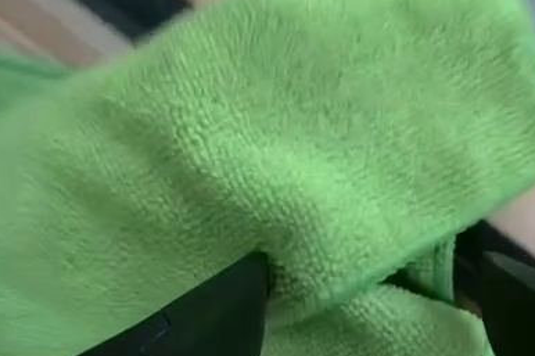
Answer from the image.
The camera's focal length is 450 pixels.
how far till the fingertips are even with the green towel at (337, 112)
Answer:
Close to 0.4 inches.
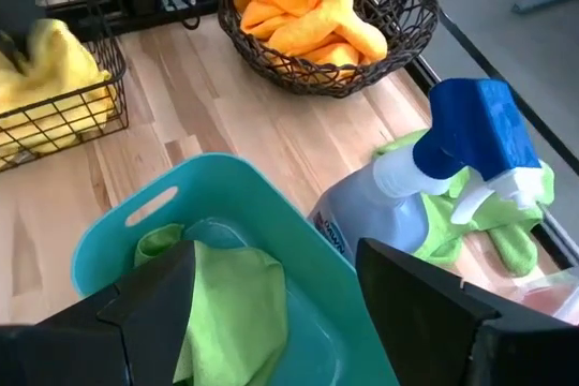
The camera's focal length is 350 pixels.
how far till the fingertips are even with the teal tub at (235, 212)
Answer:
Close to 11.3 inches.
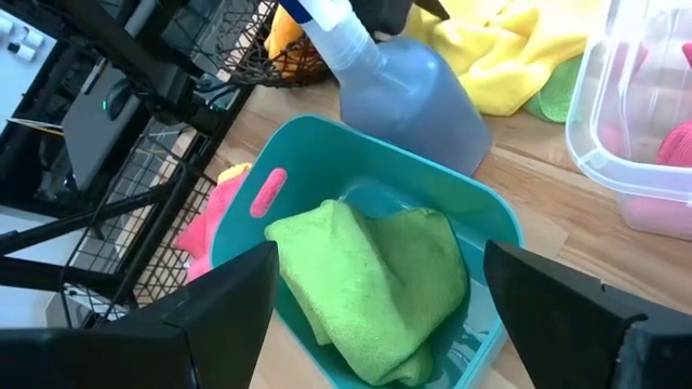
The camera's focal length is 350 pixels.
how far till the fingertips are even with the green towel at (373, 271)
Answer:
Close to 6.1 inches.
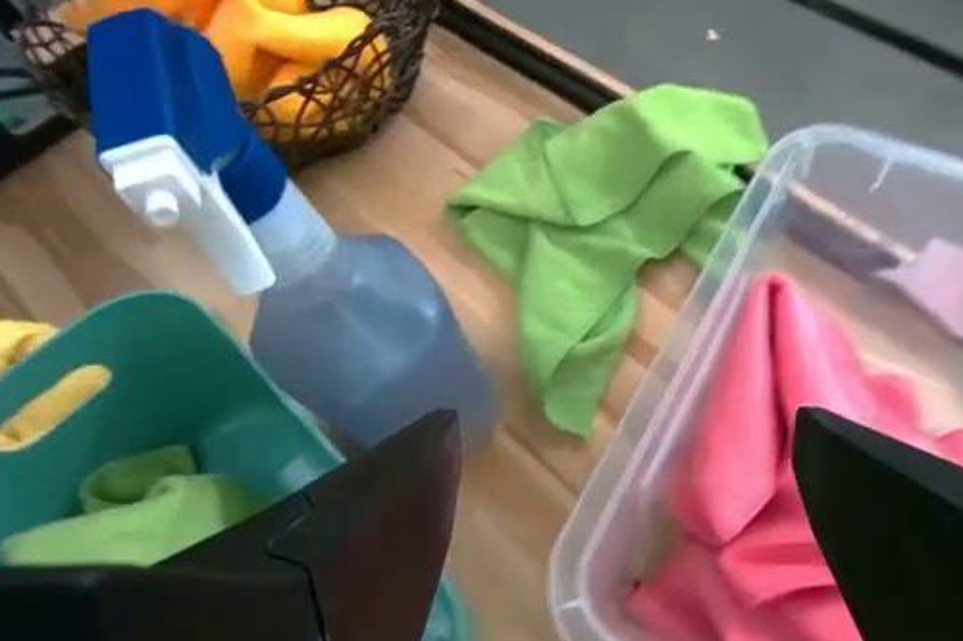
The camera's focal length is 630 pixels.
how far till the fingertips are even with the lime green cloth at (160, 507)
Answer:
Close to 5.2 inches.
